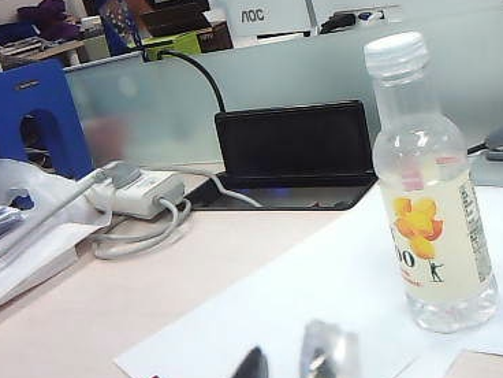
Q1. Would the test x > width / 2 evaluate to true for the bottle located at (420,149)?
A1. Yes.

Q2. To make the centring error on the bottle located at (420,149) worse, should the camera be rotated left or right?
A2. Left.

